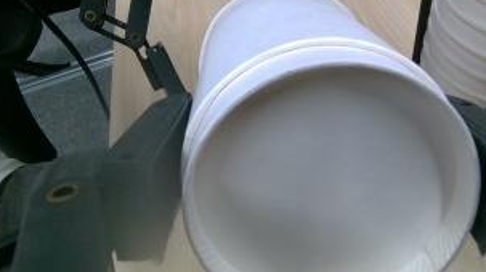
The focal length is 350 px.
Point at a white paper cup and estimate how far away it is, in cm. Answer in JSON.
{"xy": [331, 160], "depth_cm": 7.4}
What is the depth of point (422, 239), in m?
0.080
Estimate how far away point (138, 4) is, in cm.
17.4
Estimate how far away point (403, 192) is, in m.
0.077
